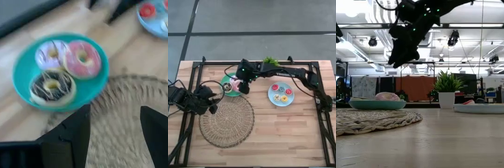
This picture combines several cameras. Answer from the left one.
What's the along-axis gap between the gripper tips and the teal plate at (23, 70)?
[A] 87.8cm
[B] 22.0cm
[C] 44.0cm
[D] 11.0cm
B
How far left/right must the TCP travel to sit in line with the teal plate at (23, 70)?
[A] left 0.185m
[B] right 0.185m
A
